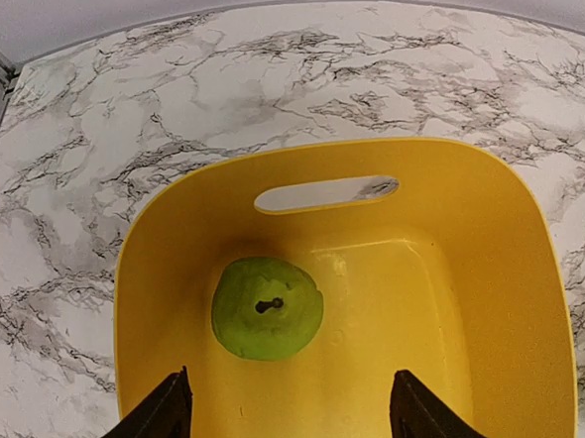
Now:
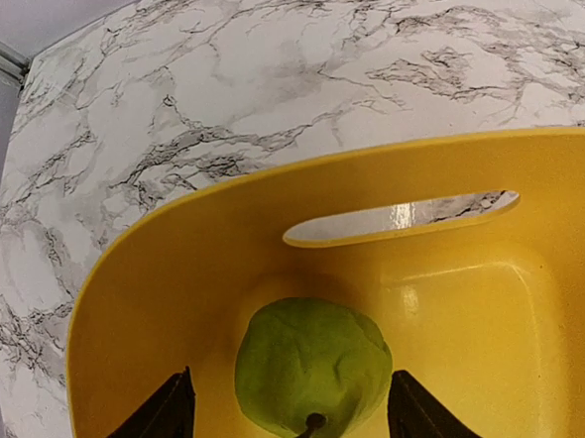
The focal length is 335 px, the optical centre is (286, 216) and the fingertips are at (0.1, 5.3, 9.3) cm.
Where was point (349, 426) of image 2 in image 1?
[297, 321]
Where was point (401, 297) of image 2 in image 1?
[327, 264]
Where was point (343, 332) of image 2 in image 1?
[289, 271]
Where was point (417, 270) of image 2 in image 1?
[339, 243]
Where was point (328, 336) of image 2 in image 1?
[279, 271]
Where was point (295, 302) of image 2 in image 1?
[254, 257]
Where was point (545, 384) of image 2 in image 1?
[445, 333]
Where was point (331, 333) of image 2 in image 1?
[281, 270]
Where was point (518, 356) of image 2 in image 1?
[419, 310]
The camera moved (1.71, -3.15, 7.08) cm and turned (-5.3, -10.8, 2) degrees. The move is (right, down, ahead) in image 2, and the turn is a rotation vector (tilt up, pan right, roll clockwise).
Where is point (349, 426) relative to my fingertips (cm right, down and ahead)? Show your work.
Same point in image 1: (297, 321)
Lens distortion: too large to triangulate
Depth ≈ 11.2 cm
Right of the camera ≈ 2.4 cm
Down from the camera ≈ 8.2 cm
From the fingertips = (right, down, depth) − fingertips = (2.4, 8.2, 11.2) − (0.1, 5.3, 9.3) = (2.3, 2.9, 1.9) cm
Would closing now pinch that exact spot? no
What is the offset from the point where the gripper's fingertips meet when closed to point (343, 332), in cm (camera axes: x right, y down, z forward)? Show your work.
Same point in image 1: (289, 271)
Lens distortion: small
Corrected for the turn = (289, 271) rotated by (5.3, 10.8, -2) degrees = (354, 239)
Disparity in y = 239 − 332 = -93 px
Pixels from centre = 239 − 216 = 23 px
Depth = (focal length × move down − pixels from centre × move ahead) / disparity = (335 × (-3.15) − 23 × 7.08) / (-93) = (-1055.25 − 162.84) / (-93) = -1218.09 / (-93) = 13.1 cm
Right of the camera ≈ 2.3 cm
Down from the camera ≈ 4.8 cm
From the fingertips = (right, down, depth) − fingertips = (2.3, 4.8, 13.1) − (0.1, 5.3, 9.3) = (2.2, -0.5, 3.8) cm
Would closing now pinch that exact spot? no
